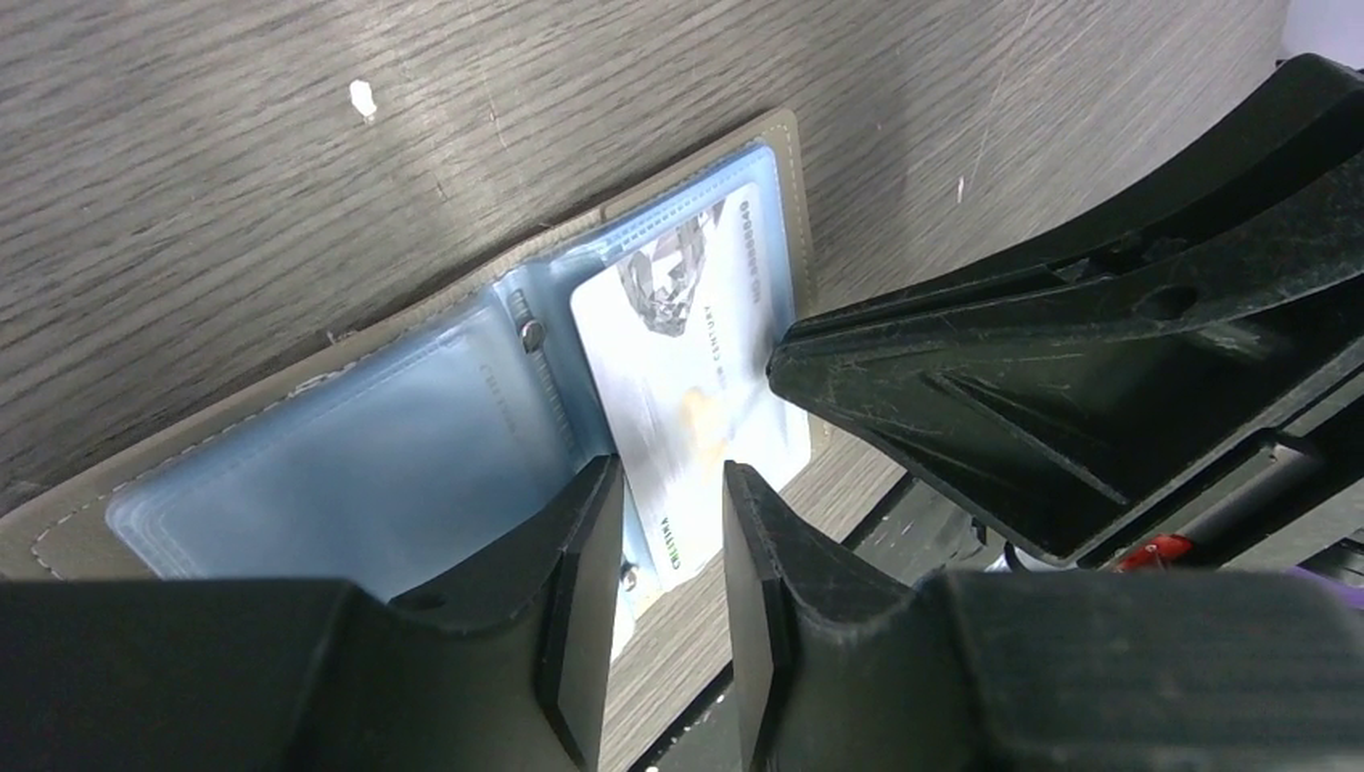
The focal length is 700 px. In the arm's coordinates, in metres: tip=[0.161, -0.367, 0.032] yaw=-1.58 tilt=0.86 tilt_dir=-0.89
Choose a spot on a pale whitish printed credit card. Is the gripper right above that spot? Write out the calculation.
Pale whitish printed credit card: at (679, 330)
Spot straight below the gripper: (649, 463)
Gap right in the picture: about 0.009 m
Gap up in the picture: about 0.029 m
Picture right, in the arm's axes = (cos(yaw), sin(yaw)) = (cos(-1.58), sin(-1.58)) = (-0.009, -1.000)
Picture up, in the arm's axes = (-sin(yaw), cos(yaw)) = (1.000, -0.009)
Move = gap right * picture right + gap up * picture up = 0.009 * (-0.009, -1.000) + 0.029 * (1.000, -0.009) = (0.029, -0.009) m
Target = tip + move = (0.161, -0.367) + (0.029, -0.009) = (0.190, -0.376) m
Distance to move = sqrt(0.029^2 + (-0.009)^2) = 0.030 m
Lined up (within 0.02 m)? 0.030 >= 0.02, so no
